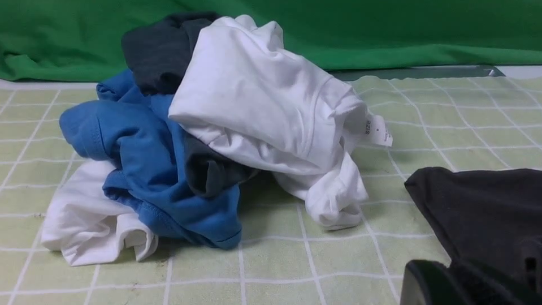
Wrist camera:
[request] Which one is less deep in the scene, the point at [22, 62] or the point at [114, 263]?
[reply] The point at [114, 263], I think.
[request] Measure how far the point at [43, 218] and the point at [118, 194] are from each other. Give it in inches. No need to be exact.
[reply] Looks like 3 inches.
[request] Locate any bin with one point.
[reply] I can't see the bin here.
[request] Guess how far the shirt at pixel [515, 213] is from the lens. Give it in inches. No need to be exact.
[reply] Roughly 15 inches from the viewpoint.
